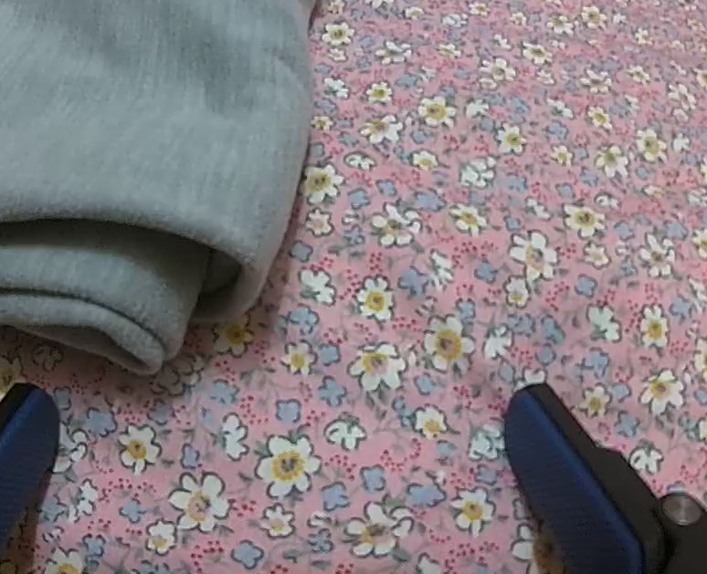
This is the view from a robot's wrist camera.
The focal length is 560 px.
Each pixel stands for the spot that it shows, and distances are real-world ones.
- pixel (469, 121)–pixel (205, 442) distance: 11.0cm
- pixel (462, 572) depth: 9.7cm
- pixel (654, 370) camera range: 11.7cm
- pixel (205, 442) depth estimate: 11.1cm
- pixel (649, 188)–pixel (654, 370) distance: 5.6cm
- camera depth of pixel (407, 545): 10.0cm
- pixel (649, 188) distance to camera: 14.4cm
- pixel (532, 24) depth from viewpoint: 18.2cm
